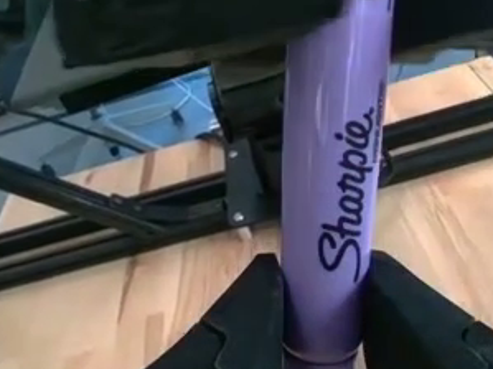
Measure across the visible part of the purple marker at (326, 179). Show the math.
True size ~ 1.5 cm
Edge pixels: (282, 176), (376, 183)
Size in pixels = sqrt((376 - 282)**2 + (183 - 176)**2) = 94 px
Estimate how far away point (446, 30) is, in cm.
9.0
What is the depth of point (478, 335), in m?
0.070
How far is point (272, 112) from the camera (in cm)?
45.0
